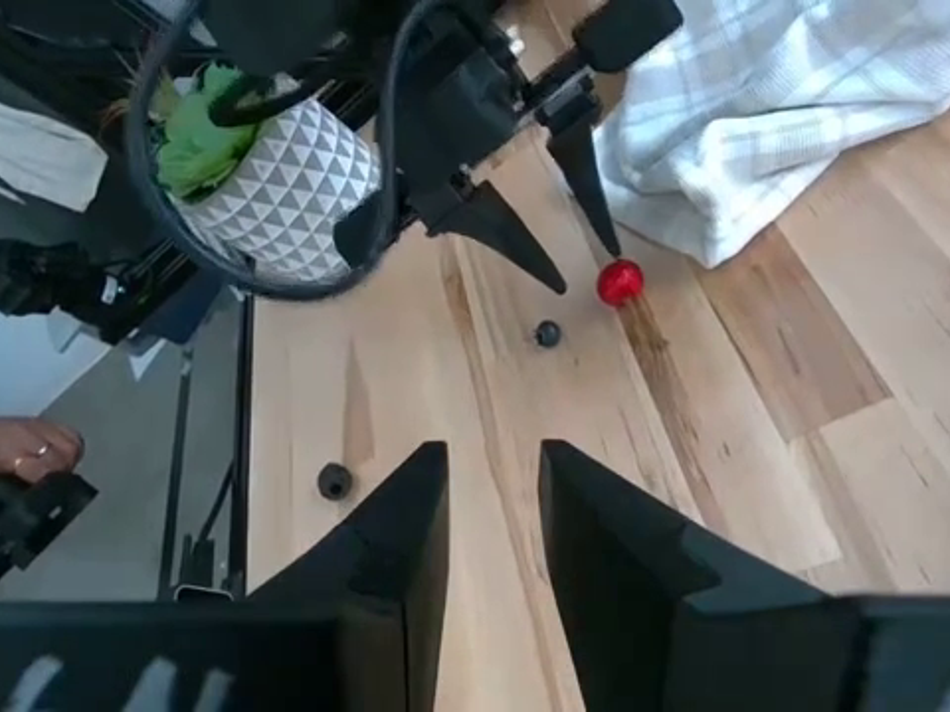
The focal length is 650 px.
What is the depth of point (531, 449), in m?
0.354
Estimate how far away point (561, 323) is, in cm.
37.5
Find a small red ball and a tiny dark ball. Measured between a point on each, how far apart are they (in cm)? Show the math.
Small red ball: pixel (618, 285), depth ~ 34.1 cm
Tiny dark ball: pixel (549, 335), depth ~ 37.0 cm
Offset in the image plane ~ 4.1 cm
Depth offset = 37.0 - 34.1 = 2.9 cm
Total distance = sqrt(offset in the image plane**2 + depth offset**2) = sqrt(4.1**2 + 2.9**2) = 5.0 cm
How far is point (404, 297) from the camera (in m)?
0.478
